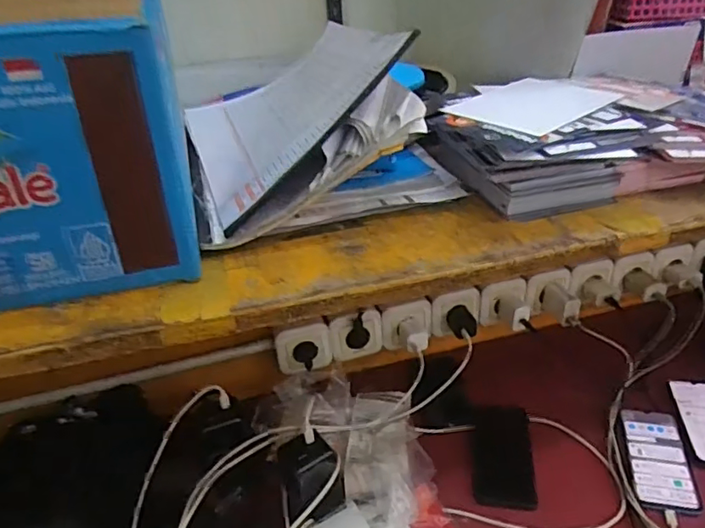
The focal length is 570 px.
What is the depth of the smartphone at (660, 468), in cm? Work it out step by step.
Edges: (639, 410), (671, 509)
Actual size parallel to the image plane ≈ 13.8 cm
Size in pixels = √((671 - 639)² + (509 - 410)²) = 104 px
Depth = focal length · actual size / size in pixels = 570 · 13.8 / 104 = 75.6 cm
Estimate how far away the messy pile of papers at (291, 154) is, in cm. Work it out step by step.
Edges: (190, 174), (419, 32)
Actual size parallel to the image plane ≈ 25.9 cm
Size in pixels = √((419 - 190)² + (174 - 32)²) = 269 px
Depth = focal length · actual size / size in pixels = 570 · 25.9 / 269 = 54.9 cm
